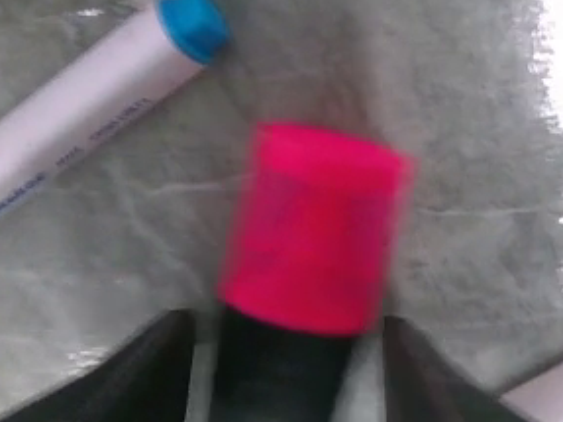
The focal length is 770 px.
Operator: Determine whether point (116, 118) is positioned at a distance of less than 7 cm from the camera. (Y/N)
Robot: N
Operator: At what distance from the camera does point (354, 283) appear, in centimeters? Leave out the unit.
Robot: 12.9
Operator: Can you tell if point (212, 350) is closer to the camera than point (528, 30)? (Y/N)
Robot: N
Operator: Straight-line distance, point (493, 324) to point (528, 30), in centimeters? Leave out the unit.
Robot: 5.7
Operator: Which object lies further away from the lens, point (371, 195) or point (493, 324)?
Robot: point (493, 324)
